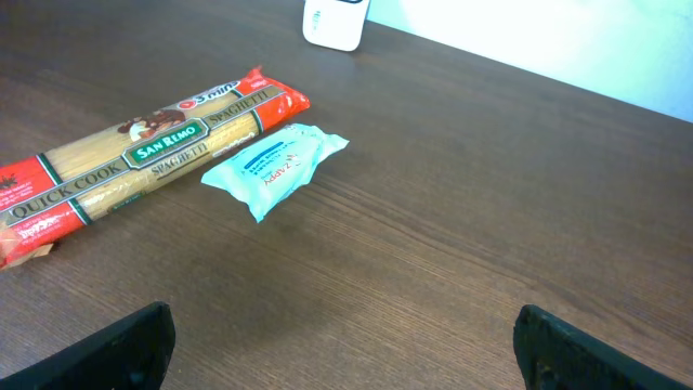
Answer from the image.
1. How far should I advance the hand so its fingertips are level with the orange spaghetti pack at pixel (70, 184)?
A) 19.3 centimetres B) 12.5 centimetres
A
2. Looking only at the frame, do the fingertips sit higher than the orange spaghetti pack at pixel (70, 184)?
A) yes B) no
B
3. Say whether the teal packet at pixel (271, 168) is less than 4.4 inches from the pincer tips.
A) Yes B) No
B
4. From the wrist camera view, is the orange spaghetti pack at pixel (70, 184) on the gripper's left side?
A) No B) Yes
B
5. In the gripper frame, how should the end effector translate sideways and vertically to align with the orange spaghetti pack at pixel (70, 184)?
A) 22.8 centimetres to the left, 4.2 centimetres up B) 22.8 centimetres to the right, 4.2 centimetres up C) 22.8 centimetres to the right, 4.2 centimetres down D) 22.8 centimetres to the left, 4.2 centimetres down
D
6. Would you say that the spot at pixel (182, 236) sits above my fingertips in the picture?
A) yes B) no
A
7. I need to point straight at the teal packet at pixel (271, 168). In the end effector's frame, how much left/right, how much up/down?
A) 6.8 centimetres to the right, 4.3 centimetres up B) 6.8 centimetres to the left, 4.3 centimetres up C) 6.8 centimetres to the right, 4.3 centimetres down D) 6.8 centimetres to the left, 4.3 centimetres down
D
